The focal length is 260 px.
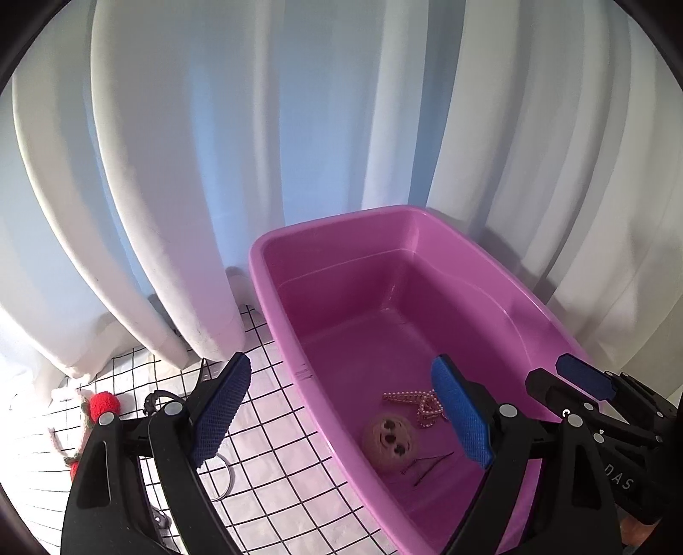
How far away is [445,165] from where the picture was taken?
32.8 cm

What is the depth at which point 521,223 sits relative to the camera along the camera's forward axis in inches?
13.73

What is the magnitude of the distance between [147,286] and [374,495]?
0.33 meters

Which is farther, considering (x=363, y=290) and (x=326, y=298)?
(x=363, y=290)

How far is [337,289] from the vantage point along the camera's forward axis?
371 mm

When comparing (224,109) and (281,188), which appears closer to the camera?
(224,109)

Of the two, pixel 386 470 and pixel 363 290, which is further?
pixel 363 290

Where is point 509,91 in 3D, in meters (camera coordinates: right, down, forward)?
(0.233, -0.271, 0.232)

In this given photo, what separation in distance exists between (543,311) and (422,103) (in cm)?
30.0

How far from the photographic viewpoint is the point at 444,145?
1.030 ft

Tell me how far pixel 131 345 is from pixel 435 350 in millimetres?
520

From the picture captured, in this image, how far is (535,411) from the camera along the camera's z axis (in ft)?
0.78

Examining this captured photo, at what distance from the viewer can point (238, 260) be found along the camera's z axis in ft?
1.14

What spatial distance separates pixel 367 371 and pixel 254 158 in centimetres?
31.3

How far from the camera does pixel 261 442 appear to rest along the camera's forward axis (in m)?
0.28

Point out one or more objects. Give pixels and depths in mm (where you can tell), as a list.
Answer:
- pink plastic tub [273,299]: 208 mm
- dark clip [152,401]: 248 mm
- black grid [273,470]: 257 mm
- thin ring [226,476]

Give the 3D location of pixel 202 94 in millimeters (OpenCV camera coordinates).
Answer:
(-142, -193, 184)

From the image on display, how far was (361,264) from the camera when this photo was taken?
36.5 centimetres
